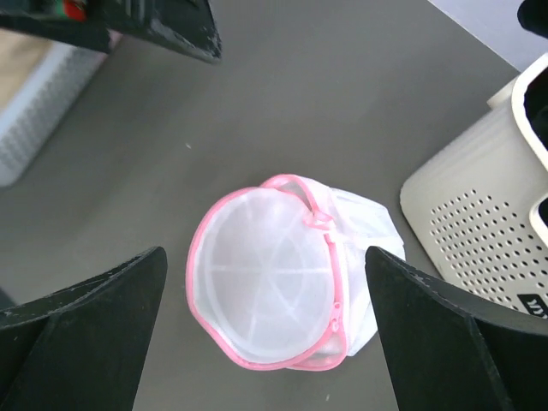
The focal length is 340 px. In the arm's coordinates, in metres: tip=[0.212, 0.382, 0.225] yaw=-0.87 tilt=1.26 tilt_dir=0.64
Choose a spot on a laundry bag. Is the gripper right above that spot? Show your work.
Laundry bag: at (278, 293)
Where the gripper would land: (236, 295)
Error right in the picture ≈ 0.040 m
Error up in the picture ≈ 0.006 m
Picture right, in the arm's axes = (cos(yaw), sin(yaw)) = (cos(-0.87), sin(-0.87)) = (0.645, -0.764)
Picture up, in the arm's axes = (-sin(yaw), cos(yaw)) = (0.764, 0.645)
Move = error right × picture right + error up × picture up = 0.040 × (0.645, -0.764) + 0.006 × (0.764, 0.645) = (0.030, -0.027) m
Target = tip + move = (0.212, 0.382) + (0.030, -0.027) = (0.242, 0.355) m
Distance to move = √(0.030² + (-0.027)²) = 0.040 m
Lined up (within 0.02 m)? 0.040 ≥ 0.02, so no
